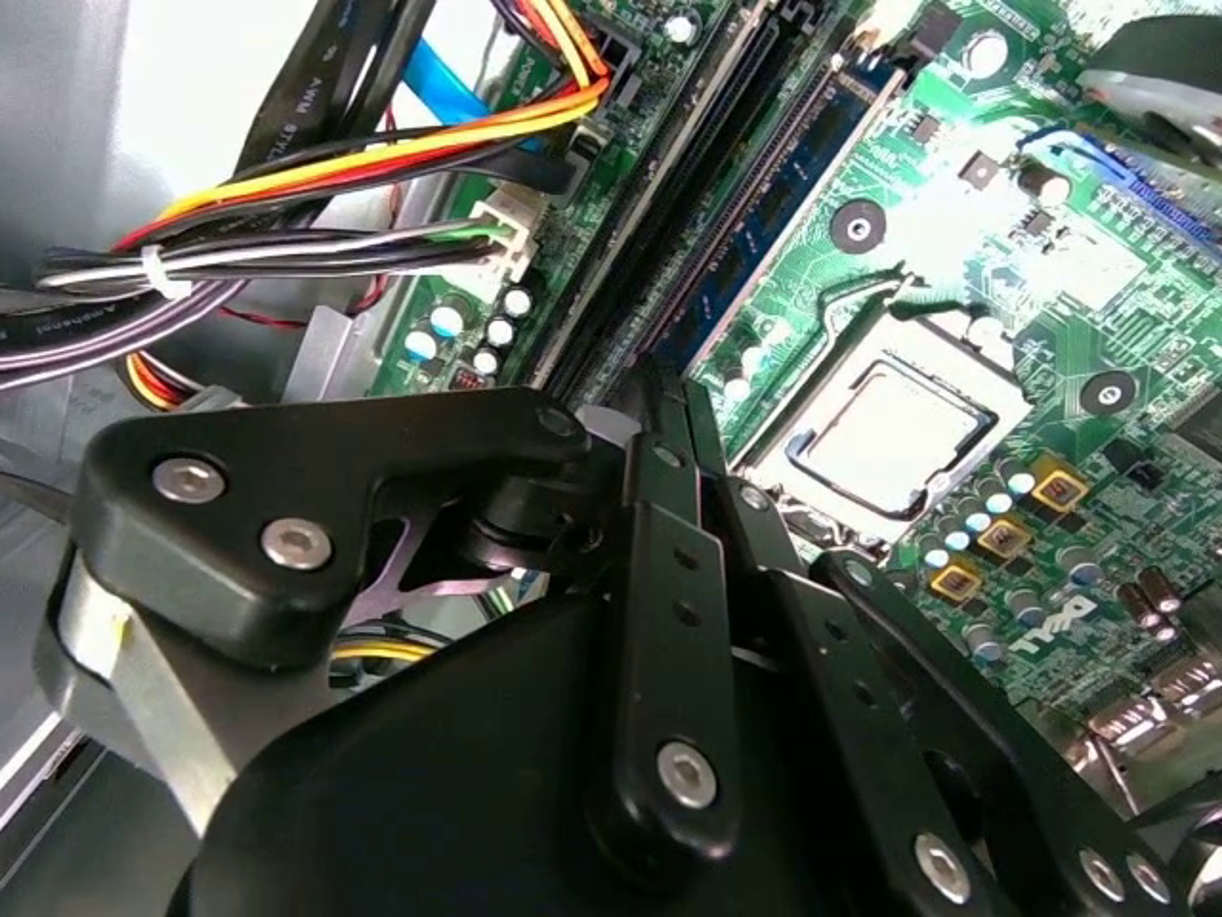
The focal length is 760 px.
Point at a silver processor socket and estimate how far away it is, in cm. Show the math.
Location: (909, 402)
Opposite edges: (810, 508), (987, 317)
Span in the image = √((987 − 810)² + (508 − 317)²) = 260 px
True span ≈ 6.3 cm
Distance = focal length × true span / span in the image = 760 × 6.3 / 260 = 18.4 cm
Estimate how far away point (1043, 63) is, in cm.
14.5
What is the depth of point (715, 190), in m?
0.162
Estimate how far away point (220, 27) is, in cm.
17.4
